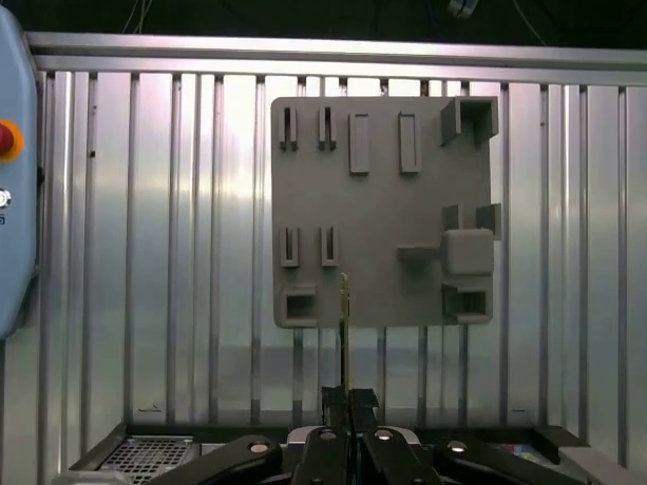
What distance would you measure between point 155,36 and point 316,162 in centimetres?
19.7

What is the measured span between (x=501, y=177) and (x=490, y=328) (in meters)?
0.147

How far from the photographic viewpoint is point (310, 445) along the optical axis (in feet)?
0.345

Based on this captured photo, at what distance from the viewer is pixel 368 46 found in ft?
1.333

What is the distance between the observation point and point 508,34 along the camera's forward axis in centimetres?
125.8

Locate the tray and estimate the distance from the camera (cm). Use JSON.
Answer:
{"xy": [385, 209], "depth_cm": 39.4}

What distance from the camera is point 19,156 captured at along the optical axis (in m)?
0.356

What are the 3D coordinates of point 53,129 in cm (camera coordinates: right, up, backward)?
(-25.9, 10.9, -39.5)

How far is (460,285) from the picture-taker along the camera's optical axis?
373mm

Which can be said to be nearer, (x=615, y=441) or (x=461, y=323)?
(x=461, y=323)

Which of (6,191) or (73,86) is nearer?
(6,191)

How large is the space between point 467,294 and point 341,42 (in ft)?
0.876

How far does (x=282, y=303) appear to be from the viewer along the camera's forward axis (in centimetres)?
35.1

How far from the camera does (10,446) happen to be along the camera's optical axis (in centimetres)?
37.7

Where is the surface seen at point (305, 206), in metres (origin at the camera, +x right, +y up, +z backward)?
(-0.017, 0.034, -0.391)

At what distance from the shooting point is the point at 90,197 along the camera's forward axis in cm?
39.4

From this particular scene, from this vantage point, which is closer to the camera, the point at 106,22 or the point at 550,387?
the point at 550,387

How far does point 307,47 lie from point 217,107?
10.4cm
